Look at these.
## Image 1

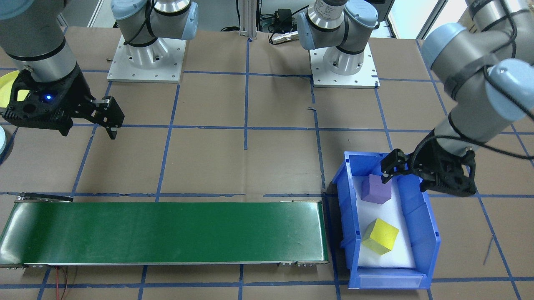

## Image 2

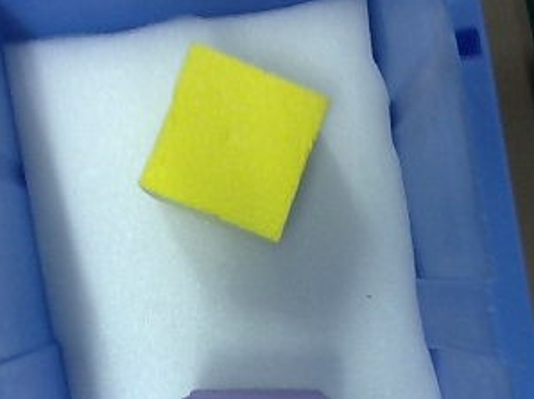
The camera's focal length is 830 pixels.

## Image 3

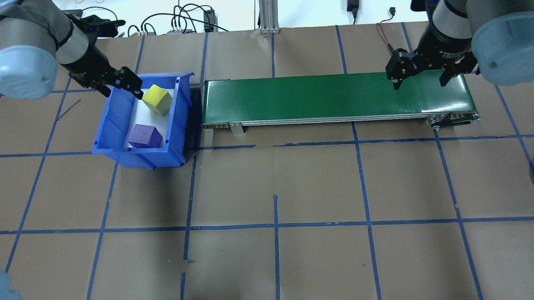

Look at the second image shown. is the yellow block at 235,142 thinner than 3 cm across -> No.
